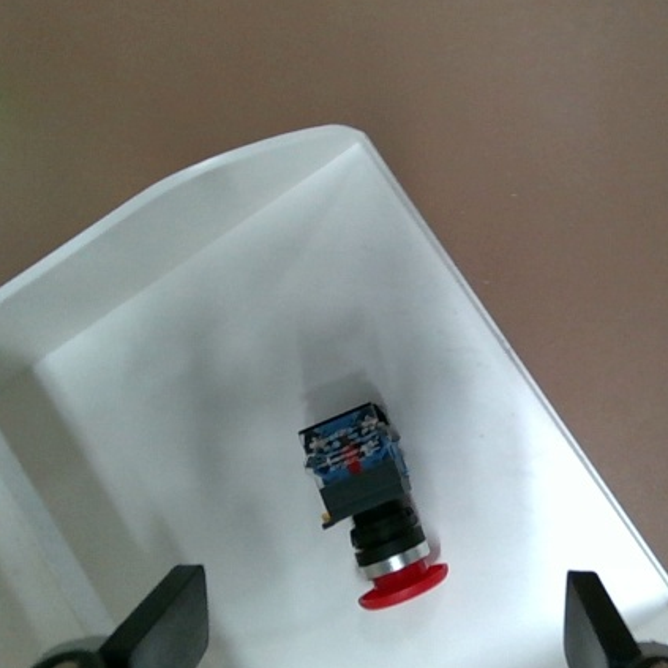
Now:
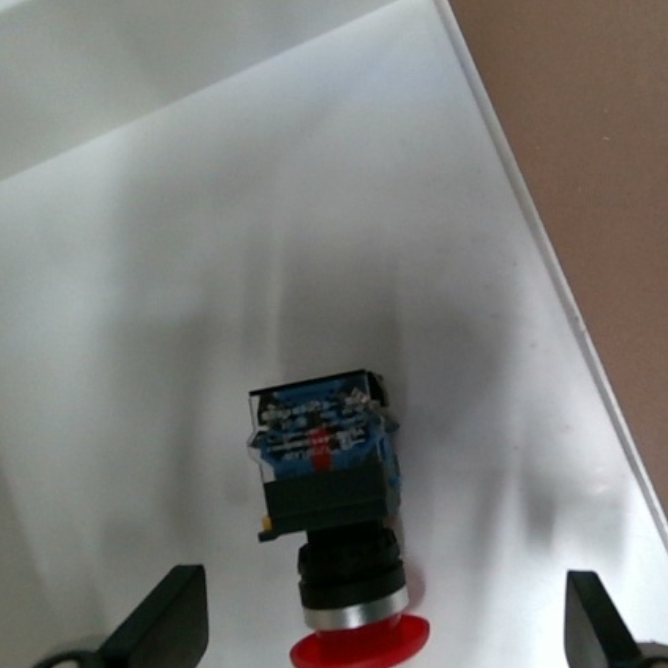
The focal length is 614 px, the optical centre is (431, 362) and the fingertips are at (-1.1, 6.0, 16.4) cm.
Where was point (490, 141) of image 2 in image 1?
[423, 235]
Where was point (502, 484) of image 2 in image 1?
[478, 461]
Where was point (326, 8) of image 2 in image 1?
[294, 172]
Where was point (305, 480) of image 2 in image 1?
[346, 482]
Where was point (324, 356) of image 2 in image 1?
[338, 398]
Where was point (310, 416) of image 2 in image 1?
[341, 439]
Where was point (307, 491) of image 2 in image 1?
[348, 489]
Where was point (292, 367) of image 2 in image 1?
[318, 409]
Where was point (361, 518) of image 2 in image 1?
[387, 498]
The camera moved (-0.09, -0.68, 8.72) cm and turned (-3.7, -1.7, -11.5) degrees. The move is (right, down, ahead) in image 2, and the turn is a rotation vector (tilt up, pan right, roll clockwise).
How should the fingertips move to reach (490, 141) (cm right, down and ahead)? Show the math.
In image 1: (423, 235)
Lens distortion: small
With the camera's turn undone = (423, 235) rotated by (3.7, 1.7, 11.5) degrees = (471, 196)
Shift in y = 196 - 141 = 55 px
Pixels from centre = 196 - 362 = -166 px
Depth = (focal length * move down - pixels from centre * move ahead) / shift = (614 * (-0.68) - (-166) * 8.72) / 55 = (-417.52 - (-1447.52)) / 55 = 1030 / 55 = 18.7 cm
Right of the camera = (x - centre x) * depth / focal length = (490 - 431) * 18.7 / 614 = 1.8 cm
Down from the camera = (y - centre y) * depth / focal length = (141 - 362) * 18.7 / 614 = -6.7 cm
Offset = (right, down, depth) - fingertips = (1.8, -6.7, 18.7) - (-1.1, 6.0, 16.4) = (2.9, -12.7, 2.3) cm
Between the fingers? no
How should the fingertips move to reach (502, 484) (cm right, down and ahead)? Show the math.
In image 1: (478, 461)
Lens distortion: small
With the camera's turn undone = (478, 461) rotated by (3.7, 1.7, 11.5) degrees = (479, 430)
Shift in y = 430 - 484 = -54 px
Pixels from centre = 430 - 362 = 68 px
Depth = (focal length * move down - pixels from centre * move ahead) / shift = (614 * (-0.68) - 68 * 8.72) / (-54) = (-417.52 - 592.96) / (-54) = -1010.48 / (-54) = 18.7 cm
Right of the camera = (x - centre x) * depth / focal length = (502 - 431) * 18.7 / 614 = 2.2 cm
Down from the camera = (y - centre y) * depth / focal length = (484 - 362) * 18.7 / 614 = 3.7 cm
Offset = (right, down, depth) - fingertips = (2.2, 3.7, 18.7) - (-1.1, 6.0, 16.4) = (3.3, -2.3, 2.3) cm
Between the fingers? no
